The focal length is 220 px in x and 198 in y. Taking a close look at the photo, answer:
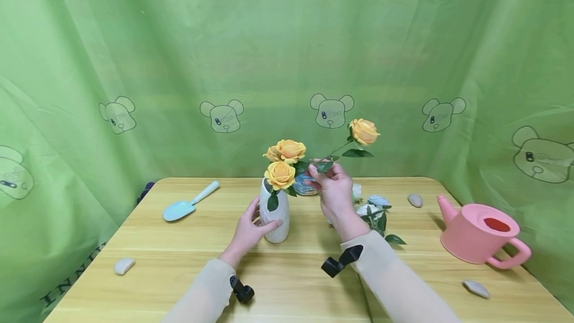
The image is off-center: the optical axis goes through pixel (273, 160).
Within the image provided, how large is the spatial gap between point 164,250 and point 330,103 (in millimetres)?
622

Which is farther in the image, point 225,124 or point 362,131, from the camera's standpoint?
point 225,124

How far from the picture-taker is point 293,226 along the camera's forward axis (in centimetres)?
60.6

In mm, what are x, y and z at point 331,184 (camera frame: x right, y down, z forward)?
(105, 48, 390)

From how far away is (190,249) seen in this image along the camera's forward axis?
555mm

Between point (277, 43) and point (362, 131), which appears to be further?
point (277, 43)

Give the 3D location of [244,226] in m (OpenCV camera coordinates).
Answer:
(-0.065, 0.162, 0.478)

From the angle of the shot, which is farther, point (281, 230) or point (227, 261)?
point (281, 230)

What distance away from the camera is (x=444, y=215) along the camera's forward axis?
54.9 cm

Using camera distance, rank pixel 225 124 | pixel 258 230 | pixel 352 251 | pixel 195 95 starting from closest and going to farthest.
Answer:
pixel 352 251, pixel 258 230, pixel 195 95, pixel 225 124

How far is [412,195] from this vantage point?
2.253 feet

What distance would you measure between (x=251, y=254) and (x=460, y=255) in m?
0.498

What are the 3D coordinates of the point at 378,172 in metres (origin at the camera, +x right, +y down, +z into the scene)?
(0.381, 0.048, 0.790)

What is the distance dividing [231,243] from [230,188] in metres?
0.335

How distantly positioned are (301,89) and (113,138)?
548 millimetres

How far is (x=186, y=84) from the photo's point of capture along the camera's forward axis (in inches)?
22.78

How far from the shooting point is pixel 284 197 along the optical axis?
18.81 inches

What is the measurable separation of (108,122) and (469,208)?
0.921 metres

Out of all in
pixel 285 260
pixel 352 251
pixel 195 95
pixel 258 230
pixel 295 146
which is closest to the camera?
pixel 352 251

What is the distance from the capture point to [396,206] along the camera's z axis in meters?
0.660

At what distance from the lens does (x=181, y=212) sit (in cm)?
64.3

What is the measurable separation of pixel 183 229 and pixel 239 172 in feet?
0.950

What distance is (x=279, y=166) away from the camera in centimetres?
40.0
